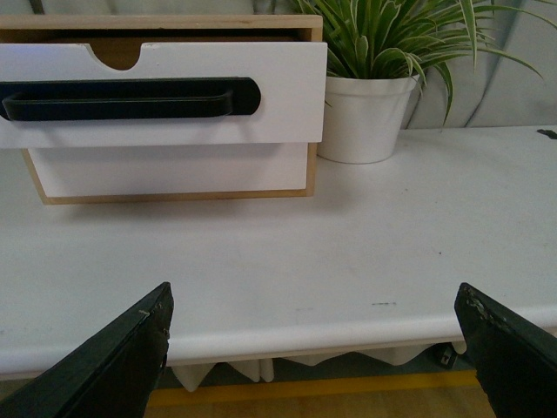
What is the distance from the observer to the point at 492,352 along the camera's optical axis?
0.085m

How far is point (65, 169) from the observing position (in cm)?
40.9

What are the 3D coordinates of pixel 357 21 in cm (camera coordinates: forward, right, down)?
(47.1, 10.7, -26.3)

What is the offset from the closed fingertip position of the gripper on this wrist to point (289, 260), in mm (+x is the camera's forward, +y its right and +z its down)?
(247, 3, 25)

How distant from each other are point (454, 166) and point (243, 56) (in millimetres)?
421

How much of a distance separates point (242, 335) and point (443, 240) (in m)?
0.243

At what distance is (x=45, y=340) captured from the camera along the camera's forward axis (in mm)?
265

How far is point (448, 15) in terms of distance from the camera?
1.535 feet

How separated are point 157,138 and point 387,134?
1.217ft

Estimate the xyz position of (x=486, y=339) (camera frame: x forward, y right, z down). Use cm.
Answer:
(8.6, 5.2, 3.2)

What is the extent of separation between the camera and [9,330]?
274mm

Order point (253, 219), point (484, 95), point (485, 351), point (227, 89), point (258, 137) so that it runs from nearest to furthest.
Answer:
1. point (485, 351)
2. point (227, 89)
3. point (258, 137)
4. point (253, 219)
5. point (484, 95)

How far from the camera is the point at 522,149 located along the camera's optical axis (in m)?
0.615

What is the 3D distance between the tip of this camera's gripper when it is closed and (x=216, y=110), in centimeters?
19.0

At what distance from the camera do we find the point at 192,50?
26.2cm

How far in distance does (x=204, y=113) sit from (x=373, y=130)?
334 mm

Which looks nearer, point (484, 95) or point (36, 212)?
point (36, 212)

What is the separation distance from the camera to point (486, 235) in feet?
1.263

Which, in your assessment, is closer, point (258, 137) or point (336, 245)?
point (258, 137)

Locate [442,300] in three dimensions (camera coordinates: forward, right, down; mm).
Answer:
(301, 143, 76)

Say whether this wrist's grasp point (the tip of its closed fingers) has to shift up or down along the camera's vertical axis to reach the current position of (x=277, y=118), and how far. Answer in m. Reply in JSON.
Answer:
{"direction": "up", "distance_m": 0.102}

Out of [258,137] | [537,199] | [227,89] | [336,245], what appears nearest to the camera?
[227,89]

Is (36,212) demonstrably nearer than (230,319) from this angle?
No

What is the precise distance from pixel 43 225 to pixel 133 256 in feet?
0.453

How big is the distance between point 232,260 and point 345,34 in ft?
1.240

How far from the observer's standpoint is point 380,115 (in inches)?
19.85

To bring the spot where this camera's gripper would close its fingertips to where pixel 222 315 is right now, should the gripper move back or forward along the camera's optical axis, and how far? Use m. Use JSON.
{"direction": "forward", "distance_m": 0.185}
